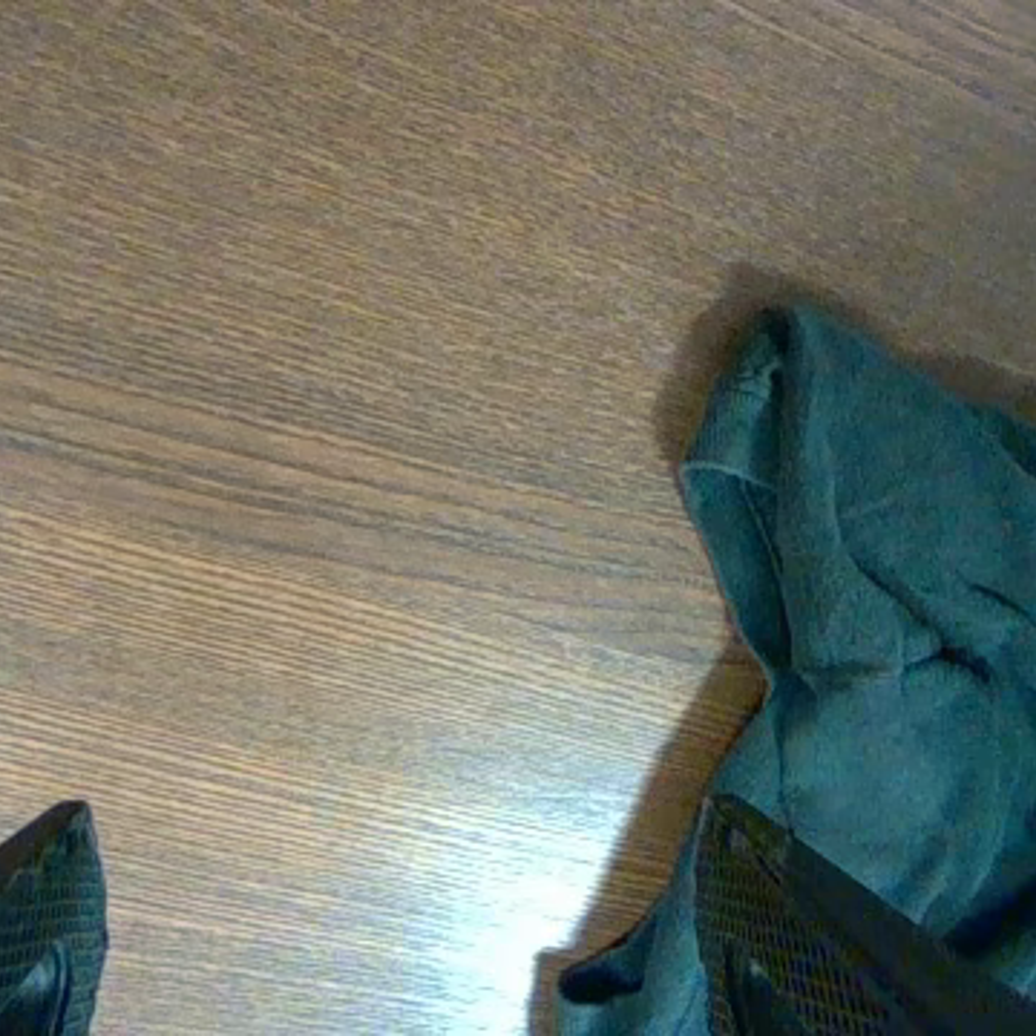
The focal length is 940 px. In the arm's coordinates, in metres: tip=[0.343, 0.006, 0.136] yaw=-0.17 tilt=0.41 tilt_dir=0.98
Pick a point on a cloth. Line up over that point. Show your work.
Cloth: pixel (1025, 594)
Spot straight below the gripper: (301, 604)
Offset right in the image ≈ 0.209 m
Offset up in the image ≈ 0.000 m
Image right, in the arm's axes = (cos(yaw), sin(yaw)) = (cos(-0.17), sin(-0.17)) = (0.986, -0.169)
Image up, in the arm's axes = (-sin(yaw), cos(yaw)) = (0.169, 0.986)
Move = offset right × image right + offset up × image up = 0.209 × (0.986, -0.169) + 0.000 × (0.169, 0.986) = (0.206, -0.035) m
New position = tip + move = (0.343, 0.006) + (0.206, -0.035) = (0.549, -0.029) m
Distance to move = √(0.206² + (-0.035)²) = 0.209 m
Lined up before the move (within 0.02 m)? 0.209 ≥ 0.02, so no
